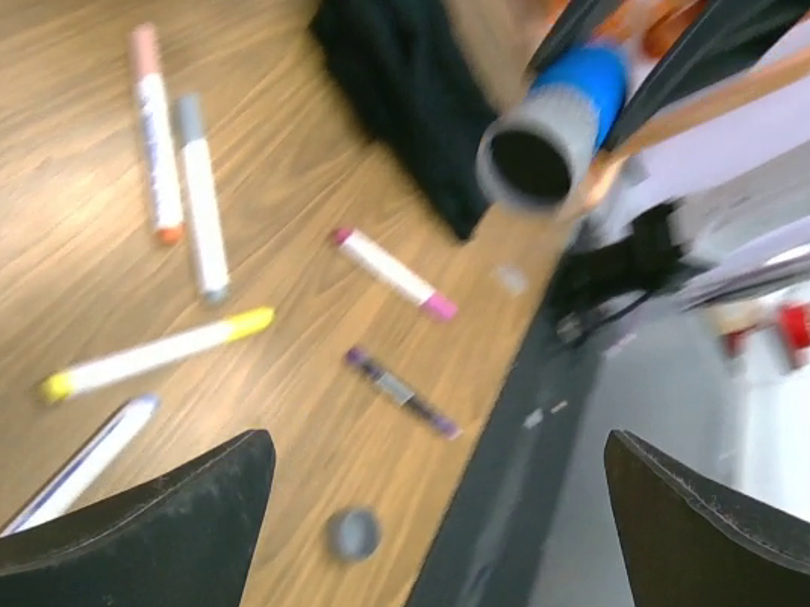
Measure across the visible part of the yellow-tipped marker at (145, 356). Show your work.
Actual size ≈ 12.7 cm
Edge pixels: (41, 392), (273, 314)
Apparent size = √((273 - 41)² + (392 - 314)²) = 245 px
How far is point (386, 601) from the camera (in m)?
0.397
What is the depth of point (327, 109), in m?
0.438
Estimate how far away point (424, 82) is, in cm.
47.0
